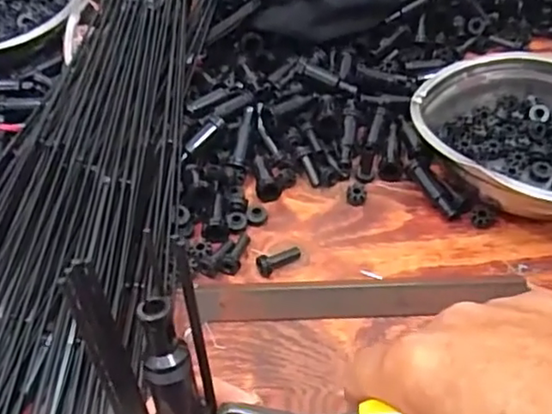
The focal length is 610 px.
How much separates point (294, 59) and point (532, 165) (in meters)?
0.274

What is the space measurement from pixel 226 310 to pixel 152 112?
0.215 metres

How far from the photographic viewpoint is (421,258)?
524 millimetres

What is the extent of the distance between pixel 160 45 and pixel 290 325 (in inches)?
13.09

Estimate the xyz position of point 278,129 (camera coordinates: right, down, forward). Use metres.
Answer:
(0.003, -0.075, 0.592)

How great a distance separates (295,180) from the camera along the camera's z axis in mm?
588

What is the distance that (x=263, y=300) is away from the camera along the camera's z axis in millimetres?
500

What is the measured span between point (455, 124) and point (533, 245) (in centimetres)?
14.8

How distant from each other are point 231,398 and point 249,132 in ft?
1.239

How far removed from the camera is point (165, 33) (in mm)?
651

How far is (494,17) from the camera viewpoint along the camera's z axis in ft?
2.316

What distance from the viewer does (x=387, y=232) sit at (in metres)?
0.546

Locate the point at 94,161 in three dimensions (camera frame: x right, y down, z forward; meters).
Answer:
(-0.160, -0.041, 0.549)

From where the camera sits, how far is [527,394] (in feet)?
0.556

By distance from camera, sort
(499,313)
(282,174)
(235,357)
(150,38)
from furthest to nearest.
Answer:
(150,38) > (282,174) > (235,357) > (499,313)

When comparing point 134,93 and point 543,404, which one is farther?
point 134,93

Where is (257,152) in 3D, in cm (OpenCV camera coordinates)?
(-1.8, -5.4, 60.9)

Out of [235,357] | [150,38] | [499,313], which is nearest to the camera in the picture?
[499,313]

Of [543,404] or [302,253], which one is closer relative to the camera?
[543,404]

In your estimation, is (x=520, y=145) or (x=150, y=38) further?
(x=150, y=38)

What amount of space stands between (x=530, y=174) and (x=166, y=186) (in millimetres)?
341

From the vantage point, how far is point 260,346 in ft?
1.590

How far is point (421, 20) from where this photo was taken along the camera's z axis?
2.319 ft
